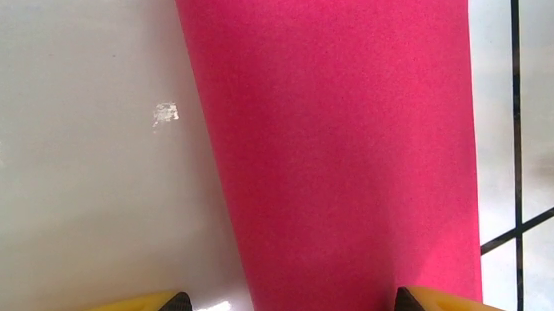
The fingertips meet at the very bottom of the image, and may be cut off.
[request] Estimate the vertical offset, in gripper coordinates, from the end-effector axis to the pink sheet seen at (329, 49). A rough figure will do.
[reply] up 5cm
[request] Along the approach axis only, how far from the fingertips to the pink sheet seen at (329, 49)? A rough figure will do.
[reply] approx. 3cm
